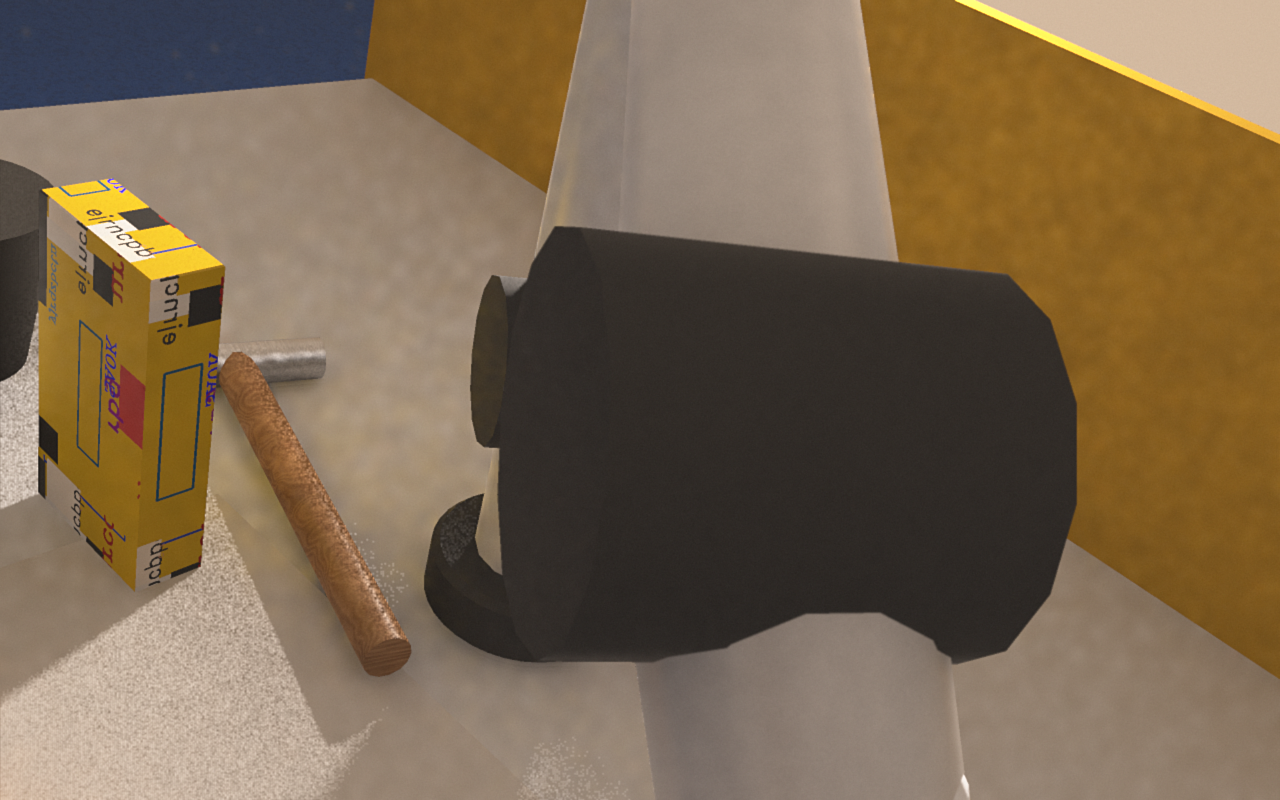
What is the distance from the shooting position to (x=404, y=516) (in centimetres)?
78.8

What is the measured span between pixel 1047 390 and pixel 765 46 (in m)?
0.114

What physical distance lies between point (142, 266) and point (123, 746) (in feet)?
0.694

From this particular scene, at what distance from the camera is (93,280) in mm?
630

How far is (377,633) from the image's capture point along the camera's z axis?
66.7 cm

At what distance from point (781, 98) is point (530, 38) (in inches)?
36.15

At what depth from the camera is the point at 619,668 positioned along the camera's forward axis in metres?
0.722

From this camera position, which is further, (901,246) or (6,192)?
(901,246)

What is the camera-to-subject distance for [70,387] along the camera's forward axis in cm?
67.4

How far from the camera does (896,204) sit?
964mm

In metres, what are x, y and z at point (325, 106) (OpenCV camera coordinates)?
(-0.290, -0.270, 1.267)

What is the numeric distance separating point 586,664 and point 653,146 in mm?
453

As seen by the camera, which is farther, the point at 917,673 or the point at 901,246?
the point at 901,246

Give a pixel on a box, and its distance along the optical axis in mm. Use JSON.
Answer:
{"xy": [126, 378], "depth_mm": 633}

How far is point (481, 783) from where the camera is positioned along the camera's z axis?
635 millimetres

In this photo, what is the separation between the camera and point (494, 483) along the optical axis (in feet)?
2.280

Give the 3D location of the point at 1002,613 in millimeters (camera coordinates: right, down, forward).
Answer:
(69, 40, 260)

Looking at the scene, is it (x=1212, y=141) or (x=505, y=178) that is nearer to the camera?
(x=1212, y=141)
